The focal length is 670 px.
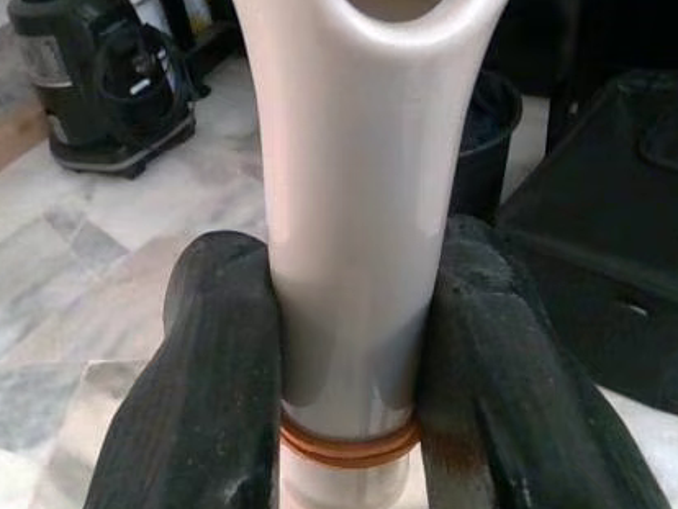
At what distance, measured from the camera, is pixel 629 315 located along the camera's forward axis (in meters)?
0.869

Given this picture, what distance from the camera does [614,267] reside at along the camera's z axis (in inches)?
33.28

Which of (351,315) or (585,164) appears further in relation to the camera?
(585,164)

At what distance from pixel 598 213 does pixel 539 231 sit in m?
0.086

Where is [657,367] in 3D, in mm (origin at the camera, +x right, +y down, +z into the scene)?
(415, 147, 902)

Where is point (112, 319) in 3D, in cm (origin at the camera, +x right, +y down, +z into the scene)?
(-41.0, 11.9, 118.7)

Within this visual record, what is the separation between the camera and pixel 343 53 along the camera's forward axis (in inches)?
2.36

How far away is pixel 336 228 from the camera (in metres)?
0.072

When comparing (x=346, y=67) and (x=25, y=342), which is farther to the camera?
(x=25, y=342)

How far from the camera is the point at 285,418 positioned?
0.095 meters

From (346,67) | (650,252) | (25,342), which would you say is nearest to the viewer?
(346,67)

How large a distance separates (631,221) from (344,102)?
0.910 meters

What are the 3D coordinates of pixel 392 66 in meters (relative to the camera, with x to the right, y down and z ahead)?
(0.005, -0.017, 0.061)

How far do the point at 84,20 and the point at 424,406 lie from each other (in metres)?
1.393

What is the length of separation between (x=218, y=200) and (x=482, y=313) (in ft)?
4.430

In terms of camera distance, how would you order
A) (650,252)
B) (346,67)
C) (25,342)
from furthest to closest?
1. (25,342)
2. (650,252)
3. (346,67)

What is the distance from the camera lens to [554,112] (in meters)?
1.142

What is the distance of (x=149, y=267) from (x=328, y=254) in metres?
1.254

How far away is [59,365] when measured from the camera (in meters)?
1.127

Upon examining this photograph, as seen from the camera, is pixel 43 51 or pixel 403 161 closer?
pixel 403 161

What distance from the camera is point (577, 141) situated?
1.021 m

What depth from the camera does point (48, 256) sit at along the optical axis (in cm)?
133.3
